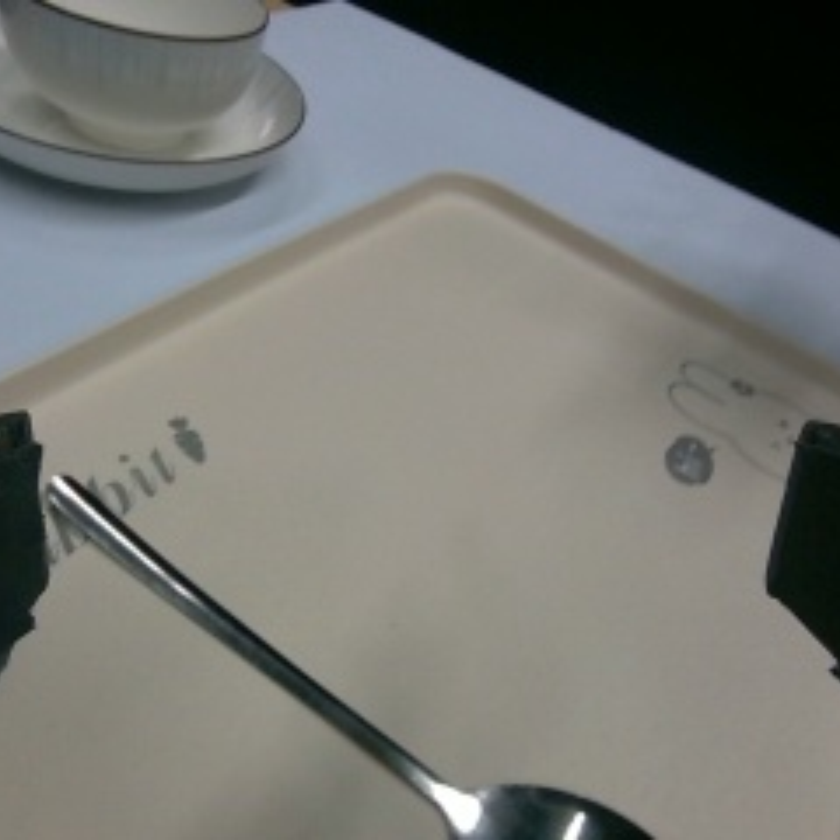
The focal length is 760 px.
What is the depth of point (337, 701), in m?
0.19
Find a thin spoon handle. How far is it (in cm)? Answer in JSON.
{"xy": [75, 502], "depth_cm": 21.5}
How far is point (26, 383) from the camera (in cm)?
23.3
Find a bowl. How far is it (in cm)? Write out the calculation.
Pixel: (141, 64)
Endpoints: (26, 75), (253, 75)
Apparent size = 253 - 26 = 227 px
Real size ≈ 9.5 cm
Distance from the camera = focal length × real size / apparent size = 760 × 9.5 / 227 = 31.8 cm
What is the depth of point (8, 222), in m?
0.31
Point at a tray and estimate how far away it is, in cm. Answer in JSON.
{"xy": [435, 432], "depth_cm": 27.3}
